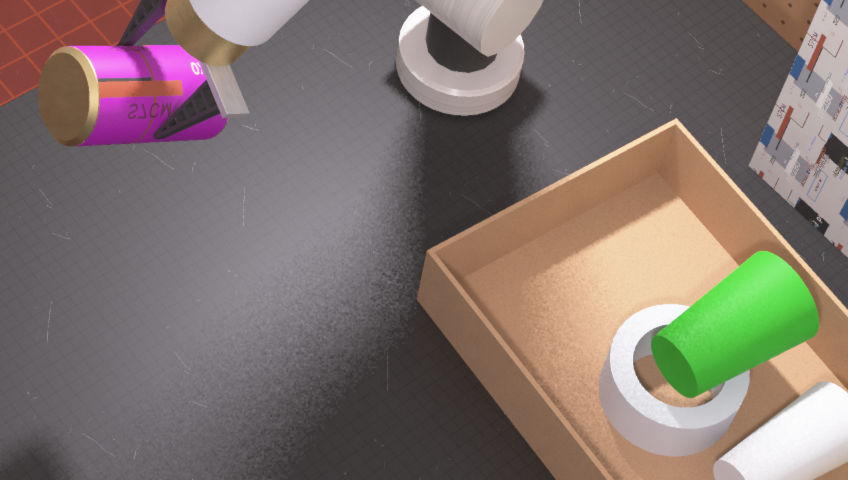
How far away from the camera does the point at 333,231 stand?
1.586 meters

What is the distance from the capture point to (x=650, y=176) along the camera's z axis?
5.415 ft

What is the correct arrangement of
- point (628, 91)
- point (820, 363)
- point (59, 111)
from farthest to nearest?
1. point (628, 91)
2. point (820, 363)
3. point (59, 111)

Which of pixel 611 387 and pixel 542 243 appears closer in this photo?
pixel 611 387

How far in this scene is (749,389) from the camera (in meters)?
1.543

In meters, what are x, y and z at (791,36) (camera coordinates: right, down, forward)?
(0.389, -0.215, 1.991)

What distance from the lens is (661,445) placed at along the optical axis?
1.488 meters

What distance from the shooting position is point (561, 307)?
5.140ft

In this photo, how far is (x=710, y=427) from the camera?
1.469 metres

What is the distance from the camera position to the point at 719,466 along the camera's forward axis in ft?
4.790

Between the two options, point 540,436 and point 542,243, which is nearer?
point 540,436

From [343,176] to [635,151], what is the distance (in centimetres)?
25.0

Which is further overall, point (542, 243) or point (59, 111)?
point (542, 243)

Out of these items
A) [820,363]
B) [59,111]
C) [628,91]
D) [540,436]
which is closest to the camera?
[59,111]

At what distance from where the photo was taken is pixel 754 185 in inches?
65.42

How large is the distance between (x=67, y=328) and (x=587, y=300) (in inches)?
16.84

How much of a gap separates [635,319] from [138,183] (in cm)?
43.3

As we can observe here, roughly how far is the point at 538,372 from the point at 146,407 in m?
0.316

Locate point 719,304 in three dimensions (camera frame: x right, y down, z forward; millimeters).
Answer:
(228, 50, 1451)

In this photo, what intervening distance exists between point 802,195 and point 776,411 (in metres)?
0.208

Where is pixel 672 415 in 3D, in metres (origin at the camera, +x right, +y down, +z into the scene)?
(0.194, 0.137, 1.467)

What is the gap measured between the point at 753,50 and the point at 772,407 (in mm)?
378

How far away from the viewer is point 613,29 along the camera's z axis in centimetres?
174.2
